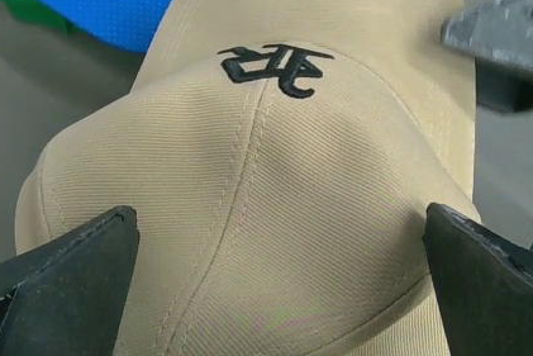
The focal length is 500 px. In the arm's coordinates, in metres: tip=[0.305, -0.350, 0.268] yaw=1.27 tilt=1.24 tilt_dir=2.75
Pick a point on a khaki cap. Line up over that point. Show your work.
Khaki cap: at (281, 191)
Where the gripper would land: (277, 219)
Gap right in the picture ~ 0.001 m
Gap up in the picture ~ 0.009 m
Picture right, in the arm's axes = (cos(yaw), sin(yaw)) = (cos(1.27), sin(1.27)) = (0.296, 0.955)
Picture up, in the arm's axes = (-sin(yaw), cos(yaw)) = (-0.955, 0.296)
Move = gap right * picture right + gap up * picture up = 0.001 * (0.296, 0.955) + 0.009 * (-0.955, 0.296) = (-0.008, 0.004) m
New position = tip + move = (0.305, -0.350) + (-0.008, 0.004) = (0.297, -0.346) m
Length of the move = sqrt((-0.008)**2 + 0.004**2) = 0.009 m
Already lined up (within 0.02 m)? 0.009 < 0.02, so yes
